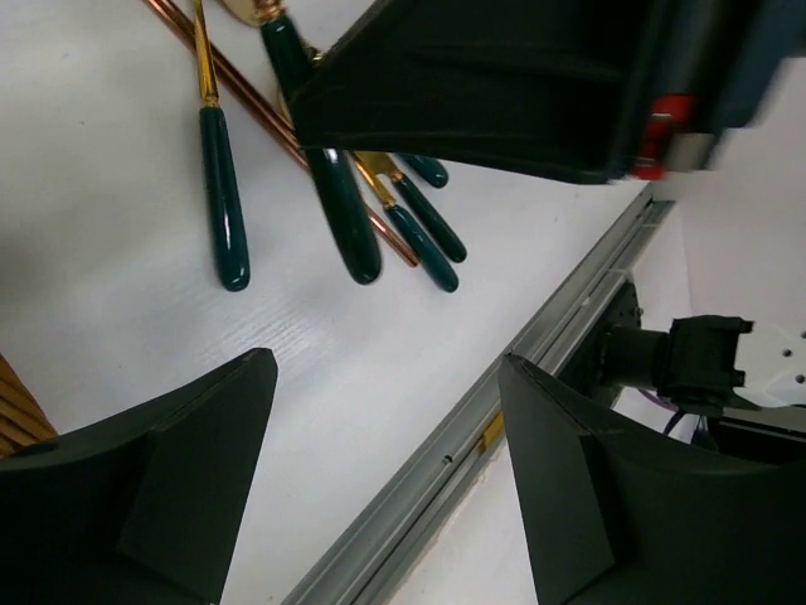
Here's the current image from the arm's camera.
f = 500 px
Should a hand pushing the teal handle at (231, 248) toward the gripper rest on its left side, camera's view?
yes
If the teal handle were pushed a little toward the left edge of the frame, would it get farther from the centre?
yes
